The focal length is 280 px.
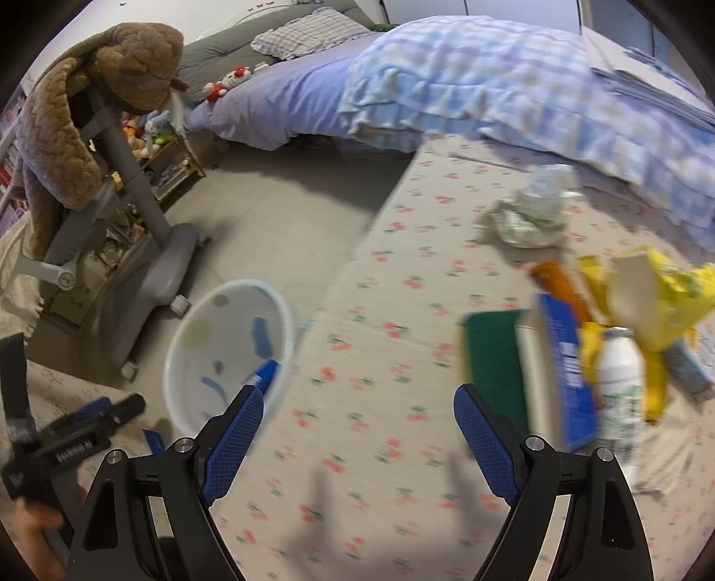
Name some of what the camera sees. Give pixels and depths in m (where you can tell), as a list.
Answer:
- white bottle [618,393]
- cluttered table [379,357]: 0.207 m

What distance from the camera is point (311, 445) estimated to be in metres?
0.19

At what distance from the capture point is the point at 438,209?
26.2 centimetres

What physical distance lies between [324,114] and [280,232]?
1.240 ft

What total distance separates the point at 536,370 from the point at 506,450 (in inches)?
3.36

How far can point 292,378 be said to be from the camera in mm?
215

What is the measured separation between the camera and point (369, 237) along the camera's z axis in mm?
265

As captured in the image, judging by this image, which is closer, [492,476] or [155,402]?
[492,476]

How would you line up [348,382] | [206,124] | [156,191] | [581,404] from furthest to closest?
[156,191] → [206,124] → [348,382] → [581,404]

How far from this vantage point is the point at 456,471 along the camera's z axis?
0.15 metres

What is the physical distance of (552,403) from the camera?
0.376 feet

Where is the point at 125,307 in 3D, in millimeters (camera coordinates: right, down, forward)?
(-822, -26, 708)

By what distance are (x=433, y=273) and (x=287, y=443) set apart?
0.603 ft

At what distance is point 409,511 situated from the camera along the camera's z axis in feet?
0.49

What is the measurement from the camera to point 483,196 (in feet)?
0.84

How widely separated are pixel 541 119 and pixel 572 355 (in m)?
0.28

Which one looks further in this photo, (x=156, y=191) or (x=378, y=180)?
(x=156, y=191)

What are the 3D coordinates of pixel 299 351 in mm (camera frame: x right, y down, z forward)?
(-51, 31, 225)
